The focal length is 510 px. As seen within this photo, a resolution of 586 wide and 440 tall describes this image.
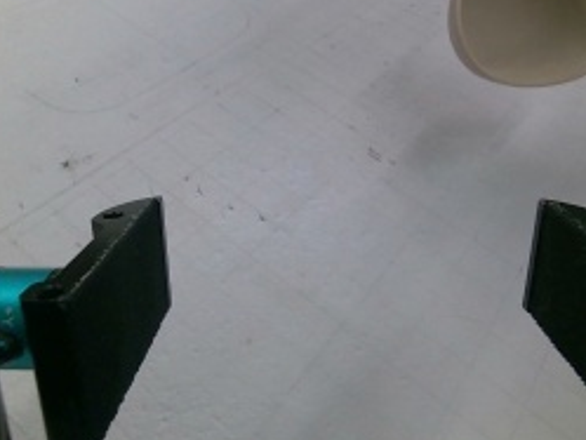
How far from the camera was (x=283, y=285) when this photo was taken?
20.8cm

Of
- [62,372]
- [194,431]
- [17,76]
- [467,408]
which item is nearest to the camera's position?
[62,372]

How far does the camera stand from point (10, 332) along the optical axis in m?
0.073

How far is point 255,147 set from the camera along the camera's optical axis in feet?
0.829

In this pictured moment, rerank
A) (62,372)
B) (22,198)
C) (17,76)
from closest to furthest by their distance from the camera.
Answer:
1. (62,372)
2. (22,198)
3. (17,76)

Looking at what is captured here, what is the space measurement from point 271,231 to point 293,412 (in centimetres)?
7.7

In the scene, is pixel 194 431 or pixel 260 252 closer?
pixel 194 431

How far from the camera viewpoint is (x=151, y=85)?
0.875ft

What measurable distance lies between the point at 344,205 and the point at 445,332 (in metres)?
0.072

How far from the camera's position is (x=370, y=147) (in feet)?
0.874

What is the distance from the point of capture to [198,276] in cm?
20.4

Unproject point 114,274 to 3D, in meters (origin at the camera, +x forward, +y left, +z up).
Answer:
(0.081, 0.028, -0.008)

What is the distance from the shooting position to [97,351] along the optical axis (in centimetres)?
7.5

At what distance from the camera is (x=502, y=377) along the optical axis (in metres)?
0.199

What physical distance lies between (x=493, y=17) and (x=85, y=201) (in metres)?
0.210

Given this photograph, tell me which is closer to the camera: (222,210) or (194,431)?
(194,431)

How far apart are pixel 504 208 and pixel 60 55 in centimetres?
24.5

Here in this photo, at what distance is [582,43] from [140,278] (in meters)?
0.250

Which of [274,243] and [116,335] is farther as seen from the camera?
[274,243]

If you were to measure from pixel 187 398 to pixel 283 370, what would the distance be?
35 mm

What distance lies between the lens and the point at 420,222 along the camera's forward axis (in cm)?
24.1

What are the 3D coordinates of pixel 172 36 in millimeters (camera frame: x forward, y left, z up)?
(296, 70, 107)

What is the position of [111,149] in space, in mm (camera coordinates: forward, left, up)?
(237, 84, 33)
